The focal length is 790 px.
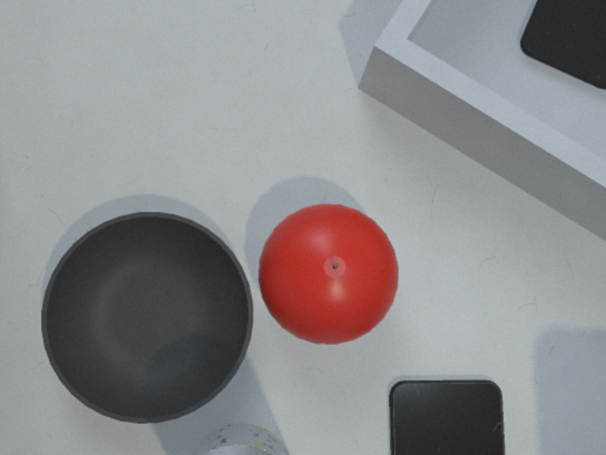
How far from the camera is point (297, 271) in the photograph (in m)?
0.433

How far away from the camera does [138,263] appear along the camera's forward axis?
0.495 metres

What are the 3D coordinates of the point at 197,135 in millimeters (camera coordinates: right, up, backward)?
(-68, 60, -515)

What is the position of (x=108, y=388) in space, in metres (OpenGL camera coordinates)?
(-0.115, -0.095, -0.472)

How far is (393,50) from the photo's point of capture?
45.3cm

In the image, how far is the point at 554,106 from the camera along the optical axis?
1.740 ft

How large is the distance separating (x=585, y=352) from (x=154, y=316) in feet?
0.900

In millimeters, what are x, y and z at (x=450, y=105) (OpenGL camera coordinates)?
(87, 72, -467)

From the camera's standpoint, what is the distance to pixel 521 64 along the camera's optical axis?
0.534 meters

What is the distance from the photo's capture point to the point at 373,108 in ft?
1.724

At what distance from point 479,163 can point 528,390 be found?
14.9 cm

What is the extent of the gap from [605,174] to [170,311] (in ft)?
0.885

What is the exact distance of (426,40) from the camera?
20.94 inches

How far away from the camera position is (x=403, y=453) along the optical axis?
0.484m

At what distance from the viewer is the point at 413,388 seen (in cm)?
49.1

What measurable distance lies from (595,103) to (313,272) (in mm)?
242
